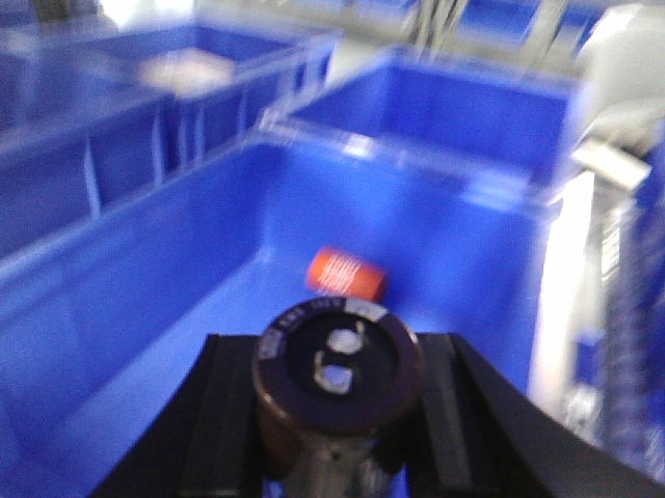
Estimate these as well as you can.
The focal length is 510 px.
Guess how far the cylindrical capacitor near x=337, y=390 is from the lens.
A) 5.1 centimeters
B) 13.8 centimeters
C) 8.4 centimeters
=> C) 8.4 centimeters
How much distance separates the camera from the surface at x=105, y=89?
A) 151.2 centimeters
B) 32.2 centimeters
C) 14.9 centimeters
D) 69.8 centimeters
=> D) 69.8 centimeters
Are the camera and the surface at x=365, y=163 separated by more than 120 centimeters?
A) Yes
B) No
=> B) No
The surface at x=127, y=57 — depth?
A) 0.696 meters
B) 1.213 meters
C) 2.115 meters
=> A) 0.696 meters
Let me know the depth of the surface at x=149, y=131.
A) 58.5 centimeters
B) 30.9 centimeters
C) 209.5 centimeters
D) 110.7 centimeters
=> A) 58.5 centimeters
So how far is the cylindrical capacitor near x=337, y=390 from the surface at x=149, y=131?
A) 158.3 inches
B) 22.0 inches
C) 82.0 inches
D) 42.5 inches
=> B) 22.0 inches
